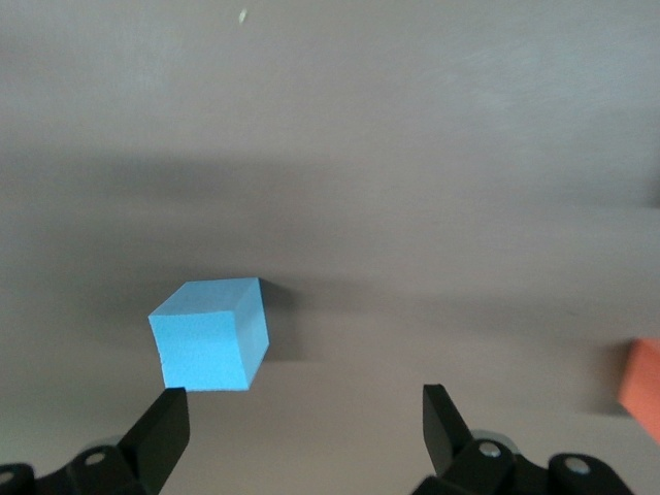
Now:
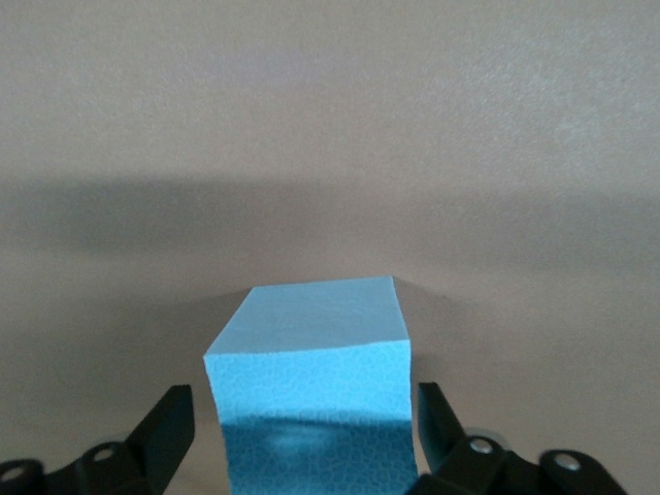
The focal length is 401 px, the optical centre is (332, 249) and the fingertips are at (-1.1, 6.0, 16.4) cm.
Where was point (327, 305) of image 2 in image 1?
[217, 292]
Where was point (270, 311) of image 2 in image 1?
[190, 294]
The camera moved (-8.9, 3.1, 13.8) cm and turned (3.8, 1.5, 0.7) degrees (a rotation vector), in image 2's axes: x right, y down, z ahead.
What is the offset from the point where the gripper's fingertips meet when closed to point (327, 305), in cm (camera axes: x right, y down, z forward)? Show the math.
Match in image 1: (217, 292)
Lens distortion: small
Corrected for the turn = (217, 292) rotated by (-3.8, -1.5, -0.7) degrees = (205, 321)
Disparity in x = 205 − 327 = -122 px
Pixels from centre = 205 − 332 = -127 px
Depth = (focal length × move right − pixels from centre × move ahead) ÷ disparity = (401 × (-8.9) − (-127) × 13.8) ÷ (-122) = (-3568.9 − (-1752.6)) ÷ (-122) = -1816.3 ÷ (-122) = 14.9 cm
Right of the camera = (x − centre x) × depth ÷ focal length = (327 − 332) × 14.9 ÷ 401 = -0.2 cm
Down from the camera = (y − centre y) × depth ÷ focal length = (305 − 249) × 14.9 ÷ 401 = 2.1 cm
From the fingertips = (right, down, depth) − fingertips = (-0.2, 2.1, 14.9) − (-1.1, 6.0, 16.4) = (0.9, -3.9, -1.5) cm
Would the fingertips close on that exact spot? no
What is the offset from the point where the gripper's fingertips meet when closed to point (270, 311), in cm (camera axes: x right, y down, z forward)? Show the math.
Match in image 1: (190, 294)
Lens distortion: small
Corrected for the turn = (190, 294) rotated by (-3.8, -1.5, -0.7) degrees = (177, 324)
Disparity in x = 177 − 270 = -93 px
Pixels from centre = 177 − 332 = -155 px
Depth = (focal length × move right − pixels from centre × move ahead) ÷ disparity = (401 × (-8.9) − (-155) × 13.8) ÷ (-93) = (-3568.9 − (-2139)) ÷ (-93) = -1429.9 ÷ (-93) = 15.4 cm
Right of the camera = (x − centre x) × depth ÷ focal length = (270 − 332) × 15.4 ÷ 401 = -2.4 cm
Down from the camera = (y − centre y) × depth ÷ focal length = (311 − 249) × 15.4 ÷ 401 = 2.4 cm
From the fingertips = (right, down, depth) − fingertips = (-2.4, 2.4, 15.4) − (-1.1, 6.0, 16.4) = (-1.3, -3.6, -1.0) cm
Would the fingertips close on that exact spot? no
